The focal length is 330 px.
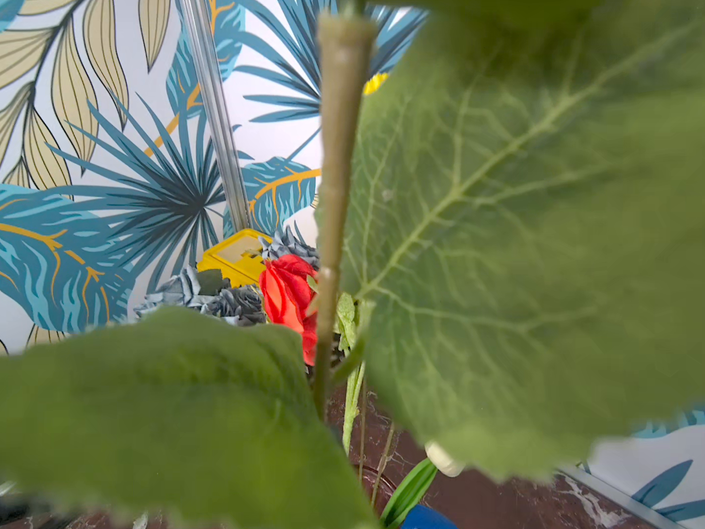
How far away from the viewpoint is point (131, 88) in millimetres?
549

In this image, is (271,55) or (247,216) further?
(247,216)

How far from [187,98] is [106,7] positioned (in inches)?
7.17

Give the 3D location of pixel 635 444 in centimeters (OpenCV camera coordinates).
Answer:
(38.9, 23.2, 52.5)

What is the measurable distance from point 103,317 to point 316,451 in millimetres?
752

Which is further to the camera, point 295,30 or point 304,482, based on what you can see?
point 295,30

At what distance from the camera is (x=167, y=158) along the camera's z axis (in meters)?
0.645

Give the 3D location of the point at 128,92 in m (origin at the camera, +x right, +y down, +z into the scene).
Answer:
(-0.407, -0.292, 0.549)

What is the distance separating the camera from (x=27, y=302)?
1.690 feet

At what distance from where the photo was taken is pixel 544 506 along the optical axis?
53.0 cm

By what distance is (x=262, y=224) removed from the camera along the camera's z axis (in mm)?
817

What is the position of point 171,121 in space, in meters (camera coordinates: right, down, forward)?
(-0.371, -0.273, 0.629)

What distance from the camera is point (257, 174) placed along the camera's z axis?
2.432 ft

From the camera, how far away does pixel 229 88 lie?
65.6 centimetres

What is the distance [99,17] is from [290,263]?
0.544 metres

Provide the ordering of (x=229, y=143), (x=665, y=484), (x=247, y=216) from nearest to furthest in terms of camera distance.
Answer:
(x=665, y=484)
(x=229, y=143)
(x=247, y=216)

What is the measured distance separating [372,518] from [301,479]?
15 mm

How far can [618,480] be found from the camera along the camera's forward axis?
0.564m

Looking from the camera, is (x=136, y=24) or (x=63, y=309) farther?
(x=63, y=309)

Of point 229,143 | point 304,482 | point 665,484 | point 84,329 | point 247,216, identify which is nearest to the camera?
point 304,482

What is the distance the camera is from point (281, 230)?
78.8 cm

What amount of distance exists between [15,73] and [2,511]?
1.769 feet

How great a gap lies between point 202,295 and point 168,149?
1.488ft
